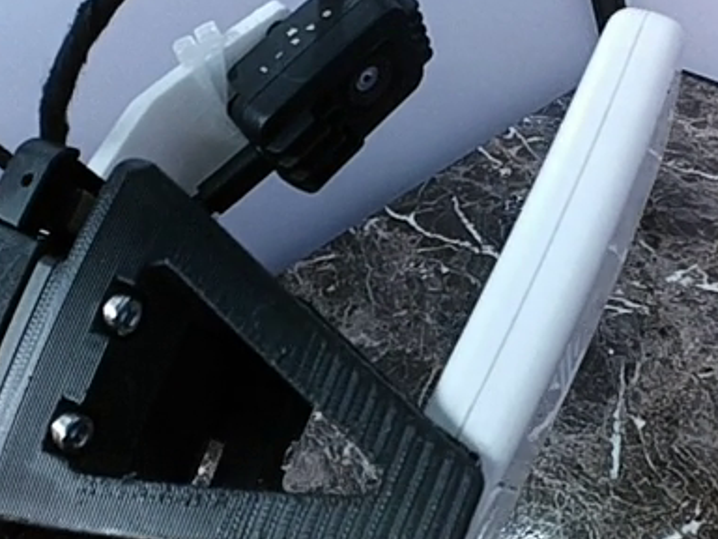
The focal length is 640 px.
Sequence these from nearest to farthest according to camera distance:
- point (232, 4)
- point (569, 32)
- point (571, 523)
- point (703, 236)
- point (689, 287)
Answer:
point (571, 523), point (689, 287), point (703, 236), point (232, 4), point (569, 32)

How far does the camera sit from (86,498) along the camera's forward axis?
9.5cm

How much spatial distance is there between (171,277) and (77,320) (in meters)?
0.02

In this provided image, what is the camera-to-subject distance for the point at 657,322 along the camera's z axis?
1.347 feet

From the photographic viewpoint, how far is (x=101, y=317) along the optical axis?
0.10m

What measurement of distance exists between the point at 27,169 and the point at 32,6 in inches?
18.05

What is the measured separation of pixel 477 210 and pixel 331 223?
149mm

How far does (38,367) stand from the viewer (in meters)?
0.10

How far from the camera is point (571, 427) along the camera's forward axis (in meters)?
0.38

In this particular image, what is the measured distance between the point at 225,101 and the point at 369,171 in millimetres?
491

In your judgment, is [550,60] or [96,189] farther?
[550,60]

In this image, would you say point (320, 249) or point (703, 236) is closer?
point (703, 236)

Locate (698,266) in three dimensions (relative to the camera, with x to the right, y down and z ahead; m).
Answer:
(0.251, -0.002, 0.429)

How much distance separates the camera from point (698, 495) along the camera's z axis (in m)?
0.31

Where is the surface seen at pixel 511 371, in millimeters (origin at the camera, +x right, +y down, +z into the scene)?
(24, 16, 99)

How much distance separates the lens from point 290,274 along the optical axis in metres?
0.61

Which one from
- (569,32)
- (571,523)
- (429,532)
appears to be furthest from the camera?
(569,32)

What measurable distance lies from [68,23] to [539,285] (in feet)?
1.70

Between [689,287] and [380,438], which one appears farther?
[689,287]

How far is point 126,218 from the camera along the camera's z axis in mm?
106

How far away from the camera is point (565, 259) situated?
0.10 m

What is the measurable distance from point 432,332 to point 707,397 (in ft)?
0.70

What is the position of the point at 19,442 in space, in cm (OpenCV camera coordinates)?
(-5.8, 2.9, 9.6)
